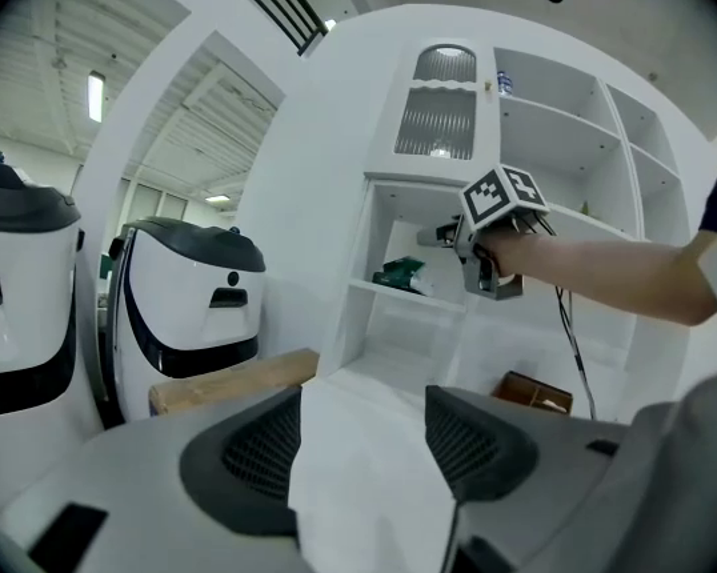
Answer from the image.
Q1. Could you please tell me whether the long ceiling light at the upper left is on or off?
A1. The ceiling light is on.

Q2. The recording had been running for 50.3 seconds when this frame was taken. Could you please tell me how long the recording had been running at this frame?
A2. The recording had been running for 50.3 seconds.

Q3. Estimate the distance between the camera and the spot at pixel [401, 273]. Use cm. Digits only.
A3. 43.6

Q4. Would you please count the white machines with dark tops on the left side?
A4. There are two white machines with dark tops.

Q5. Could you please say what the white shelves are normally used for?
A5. Storing or displaying items

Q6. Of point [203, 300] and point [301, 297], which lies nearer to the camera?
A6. point [203, 300]

